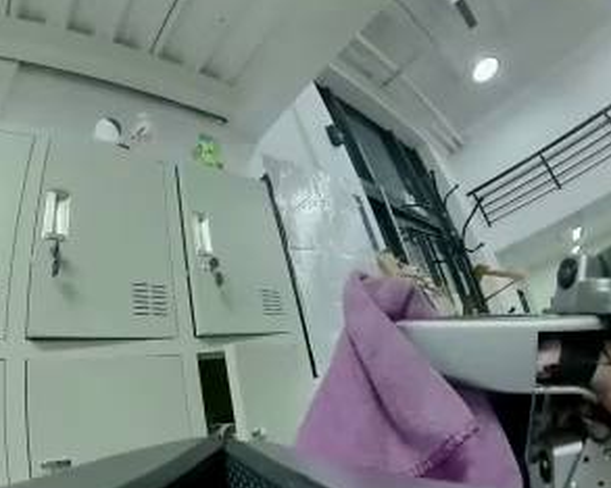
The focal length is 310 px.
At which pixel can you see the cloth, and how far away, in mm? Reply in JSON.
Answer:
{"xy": [397, 401], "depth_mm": 129}

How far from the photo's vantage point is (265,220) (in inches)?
32.76

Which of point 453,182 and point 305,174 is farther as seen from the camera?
point 453,182

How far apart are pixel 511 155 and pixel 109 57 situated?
6070 mm

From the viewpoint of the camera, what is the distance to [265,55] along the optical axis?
1.52 m

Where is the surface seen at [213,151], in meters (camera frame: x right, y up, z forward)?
(-0.258, 0.275, 0.877)

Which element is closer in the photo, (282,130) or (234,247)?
(234,247)

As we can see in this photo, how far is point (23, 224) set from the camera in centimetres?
39.7

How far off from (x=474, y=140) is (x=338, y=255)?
6040 mm

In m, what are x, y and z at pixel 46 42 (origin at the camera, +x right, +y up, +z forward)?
(-1.047, 0.923, 0.961)

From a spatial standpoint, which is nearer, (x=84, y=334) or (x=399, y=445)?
(x=399, y=445)

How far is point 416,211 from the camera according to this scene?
4003 mm

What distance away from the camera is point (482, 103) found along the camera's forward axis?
17.414ft

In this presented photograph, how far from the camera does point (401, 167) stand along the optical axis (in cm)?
481.9

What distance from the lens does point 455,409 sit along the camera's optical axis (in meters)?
0.12

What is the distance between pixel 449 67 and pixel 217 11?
4479 millimetres

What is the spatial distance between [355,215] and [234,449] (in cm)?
111.2

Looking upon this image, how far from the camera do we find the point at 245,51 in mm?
1544
